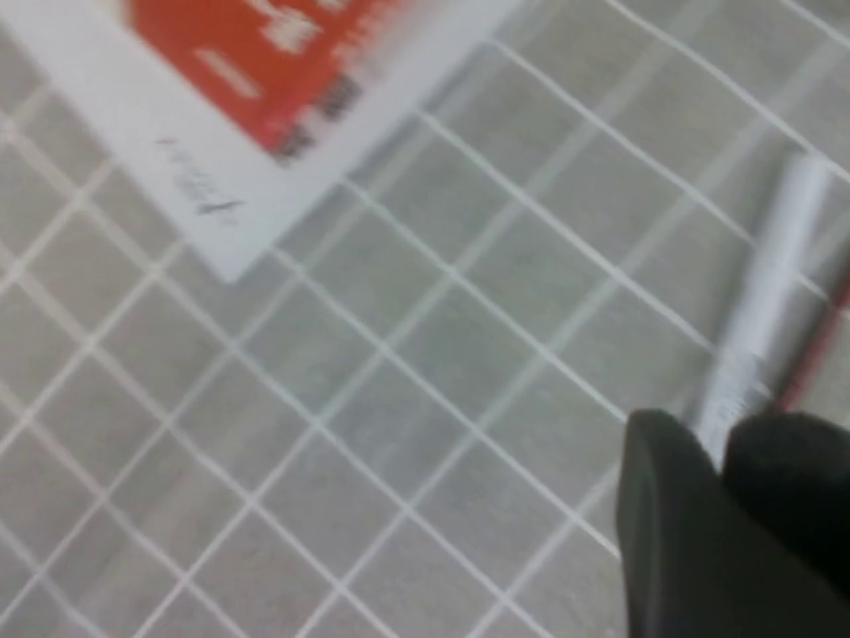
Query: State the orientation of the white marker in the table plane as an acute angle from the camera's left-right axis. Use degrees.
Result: 69
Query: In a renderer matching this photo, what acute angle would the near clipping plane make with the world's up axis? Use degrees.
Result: 78
